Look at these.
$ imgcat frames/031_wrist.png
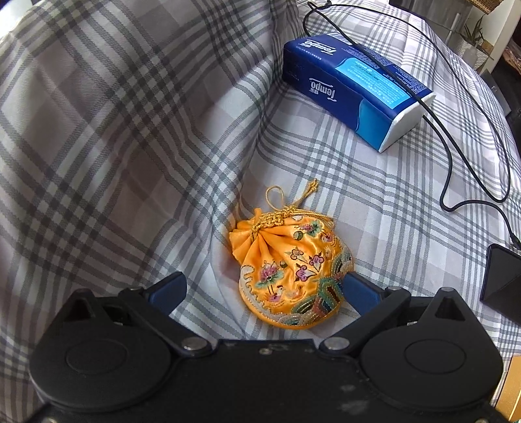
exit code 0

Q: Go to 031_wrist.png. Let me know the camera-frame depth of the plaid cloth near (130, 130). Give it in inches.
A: 4.8 inches
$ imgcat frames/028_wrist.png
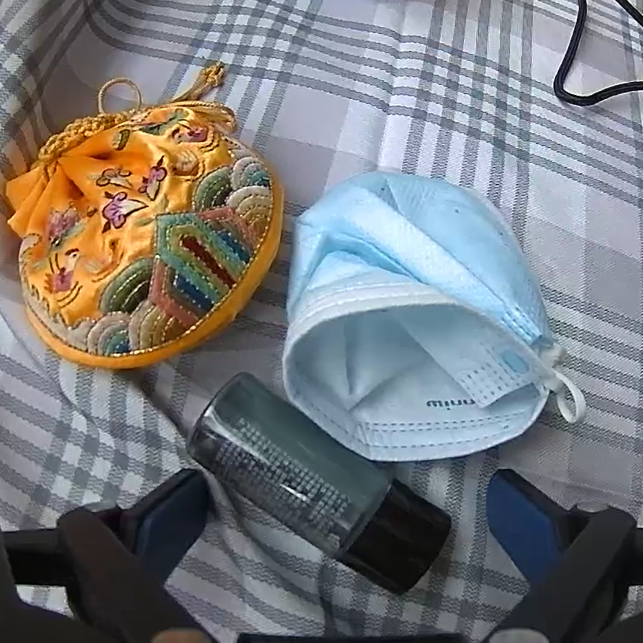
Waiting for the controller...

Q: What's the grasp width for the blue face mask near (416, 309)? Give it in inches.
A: 2.6 inches
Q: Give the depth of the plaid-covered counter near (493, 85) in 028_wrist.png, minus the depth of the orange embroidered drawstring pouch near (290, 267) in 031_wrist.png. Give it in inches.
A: 2.9 inches
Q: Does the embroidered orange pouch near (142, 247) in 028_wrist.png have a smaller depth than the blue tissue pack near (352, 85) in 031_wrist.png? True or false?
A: true
